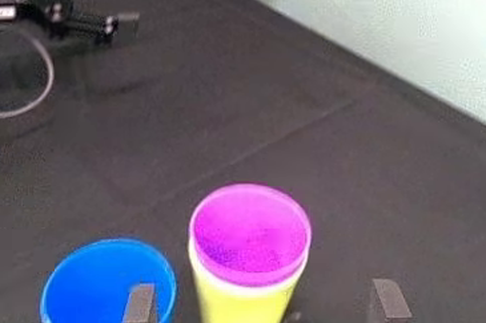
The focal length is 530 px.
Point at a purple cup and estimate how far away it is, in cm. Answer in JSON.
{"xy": [249, 229], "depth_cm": 31.3}
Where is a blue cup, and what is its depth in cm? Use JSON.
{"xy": [87, 289], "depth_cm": 28.5}
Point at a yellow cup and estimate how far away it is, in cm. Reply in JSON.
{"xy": [241, 315], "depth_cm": 27.4}
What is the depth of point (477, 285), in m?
0.371
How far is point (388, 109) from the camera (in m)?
0.538
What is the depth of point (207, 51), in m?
0.616
